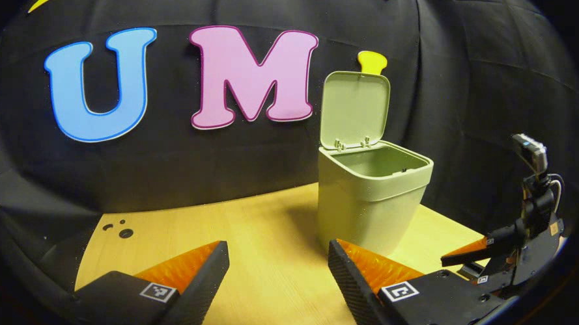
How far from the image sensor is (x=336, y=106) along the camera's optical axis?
0.443m

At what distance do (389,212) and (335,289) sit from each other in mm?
216

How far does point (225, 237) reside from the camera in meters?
0.523

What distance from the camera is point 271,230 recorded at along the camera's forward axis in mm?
562

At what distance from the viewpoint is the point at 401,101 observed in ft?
2.586

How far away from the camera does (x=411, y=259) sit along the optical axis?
401 millimetres

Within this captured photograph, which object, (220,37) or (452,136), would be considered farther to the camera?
(452,136)

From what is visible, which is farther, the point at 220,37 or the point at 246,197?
the point at 246,197

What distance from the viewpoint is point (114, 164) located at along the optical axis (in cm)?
43.0

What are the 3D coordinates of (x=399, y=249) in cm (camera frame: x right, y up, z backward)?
(28.9, -25.8, -44.4)

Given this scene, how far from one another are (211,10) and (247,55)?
174 millimetres

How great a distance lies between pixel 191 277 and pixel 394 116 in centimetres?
93.3

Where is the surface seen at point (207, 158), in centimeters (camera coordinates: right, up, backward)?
(-23.2, 1.0, -55.8)

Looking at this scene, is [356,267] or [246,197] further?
[246,197]

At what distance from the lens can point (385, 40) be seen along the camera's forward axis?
0.603m

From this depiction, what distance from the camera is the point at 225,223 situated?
0.585 meters

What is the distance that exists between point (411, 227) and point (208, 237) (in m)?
0.589
